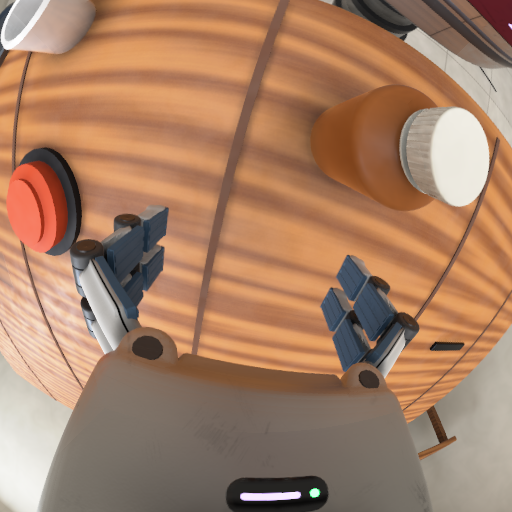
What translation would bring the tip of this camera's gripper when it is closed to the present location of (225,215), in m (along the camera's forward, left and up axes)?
(0.053, 0.026, 0.041)

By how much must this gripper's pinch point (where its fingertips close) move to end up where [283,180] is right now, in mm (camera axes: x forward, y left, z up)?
(38, -26, 70)

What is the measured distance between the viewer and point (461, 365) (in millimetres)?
374

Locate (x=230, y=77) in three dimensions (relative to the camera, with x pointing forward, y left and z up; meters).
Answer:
(0.144, 0.021, 0.147)

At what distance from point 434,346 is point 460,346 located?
11.3cm

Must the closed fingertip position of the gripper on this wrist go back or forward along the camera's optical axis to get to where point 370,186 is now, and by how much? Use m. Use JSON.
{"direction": "back", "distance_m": 0.053}

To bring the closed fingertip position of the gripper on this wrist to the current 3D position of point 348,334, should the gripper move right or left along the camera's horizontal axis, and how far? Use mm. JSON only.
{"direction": "right", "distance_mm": 57}

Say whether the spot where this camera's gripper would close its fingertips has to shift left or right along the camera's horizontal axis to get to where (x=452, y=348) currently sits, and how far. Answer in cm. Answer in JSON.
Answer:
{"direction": "right", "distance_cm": 40.8}

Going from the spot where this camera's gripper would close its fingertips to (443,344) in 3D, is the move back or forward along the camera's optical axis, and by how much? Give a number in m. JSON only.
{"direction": "forward", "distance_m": 0.150}

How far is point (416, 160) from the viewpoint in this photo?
6.4 cm

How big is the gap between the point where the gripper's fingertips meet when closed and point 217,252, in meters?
0.08

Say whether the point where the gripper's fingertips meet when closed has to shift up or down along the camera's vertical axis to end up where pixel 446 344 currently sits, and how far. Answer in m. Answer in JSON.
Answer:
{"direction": "down", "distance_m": 0.167}

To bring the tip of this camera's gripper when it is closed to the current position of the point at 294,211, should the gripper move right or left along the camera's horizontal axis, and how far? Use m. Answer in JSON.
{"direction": "right", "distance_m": 0.037}

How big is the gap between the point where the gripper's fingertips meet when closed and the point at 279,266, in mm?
82

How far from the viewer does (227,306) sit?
0.826 feet

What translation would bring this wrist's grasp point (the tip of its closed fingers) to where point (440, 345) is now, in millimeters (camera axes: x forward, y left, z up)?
(150, -349, -164)

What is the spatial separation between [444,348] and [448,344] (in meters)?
0.01

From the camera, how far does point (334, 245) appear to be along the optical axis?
0.21 meters

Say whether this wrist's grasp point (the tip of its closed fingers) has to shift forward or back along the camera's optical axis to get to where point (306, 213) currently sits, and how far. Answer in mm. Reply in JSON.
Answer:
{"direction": "forward", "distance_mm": 52}
